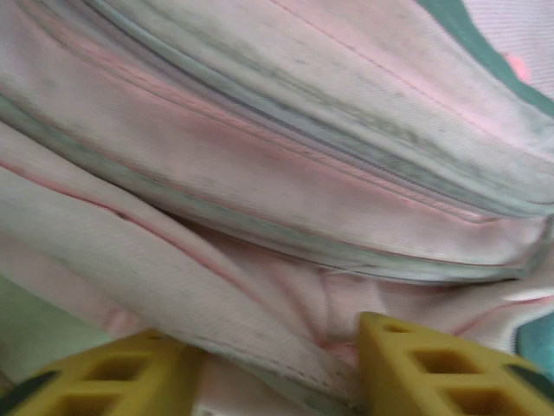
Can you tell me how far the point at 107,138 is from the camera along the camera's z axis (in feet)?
0.260

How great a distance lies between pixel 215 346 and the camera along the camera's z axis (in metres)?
0.071

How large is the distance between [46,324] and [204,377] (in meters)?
0.046

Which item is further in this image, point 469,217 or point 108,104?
point 469,217

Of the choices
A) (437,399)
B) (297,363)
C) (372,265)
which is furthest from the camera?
(372,265)

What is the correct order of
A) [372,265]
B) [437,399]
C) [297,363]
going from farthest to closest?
[372,265]
[297,363]
[437,399]

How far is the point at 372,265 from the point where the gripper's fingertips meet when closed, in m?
0.036

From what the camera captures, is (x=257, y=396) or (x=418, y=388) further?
(x=257, y=396)

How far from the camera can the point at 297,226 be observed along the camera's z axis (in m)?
0.094

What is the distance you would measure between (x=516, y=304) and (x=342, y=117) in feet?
0.300

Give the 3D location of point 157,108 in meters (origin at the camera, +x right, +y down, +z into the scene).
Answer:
(-0.029, -0.024, 0.085)

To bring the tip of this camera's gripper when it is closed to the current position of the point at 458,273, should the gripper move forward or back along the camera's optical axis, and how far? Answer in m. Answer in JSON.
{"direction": "forward", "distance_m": 0.021}

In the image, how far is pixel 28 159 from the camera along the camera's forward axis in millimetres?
74

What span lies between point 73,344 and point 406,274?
0.101 metres

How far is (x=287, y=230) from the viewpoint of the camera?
9.3 centimetres

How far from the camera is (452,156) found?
0.357 feet

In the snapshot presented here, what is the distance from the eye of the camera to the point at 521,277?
0.406 ft

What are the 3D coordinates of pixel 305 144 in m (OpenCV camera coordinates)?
(0.009, -0.018, 0.097)

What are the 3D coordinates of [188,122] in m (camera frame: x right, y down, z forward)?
(-0.022, -0.021, 0.087)

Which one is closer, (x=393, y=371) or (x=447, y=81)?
(x=393, y=371)

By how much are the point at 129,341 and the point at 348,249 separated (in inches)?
2.46

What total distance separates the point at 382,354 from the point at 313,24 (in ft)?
0.277

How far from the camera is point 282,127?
0.092 metres

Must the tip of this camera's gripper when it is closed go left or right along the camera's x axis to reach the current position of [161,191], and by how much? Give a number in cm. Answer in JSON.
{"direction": "left", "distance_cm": 2.8}

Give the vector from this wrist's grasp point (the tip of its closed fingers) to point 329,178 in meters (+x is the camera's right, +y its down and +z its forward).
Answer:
(0.016, -0.043, 0.009)

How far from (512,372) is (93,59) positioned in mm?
117

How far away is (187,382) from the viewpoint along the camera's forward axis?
80mm
